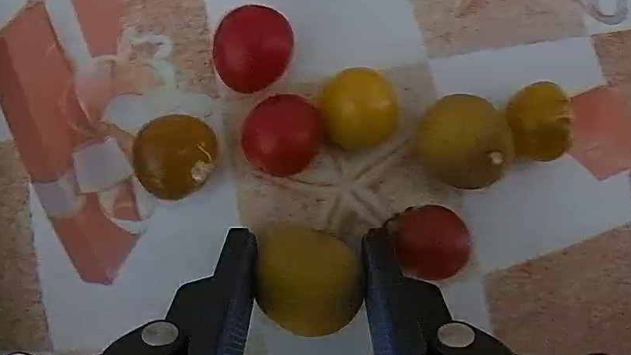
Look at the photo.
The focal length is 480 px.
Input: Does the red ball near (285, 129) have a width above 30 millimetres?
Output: no
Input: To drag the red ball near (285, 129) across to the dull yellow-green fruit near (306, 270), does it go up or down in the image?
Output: down
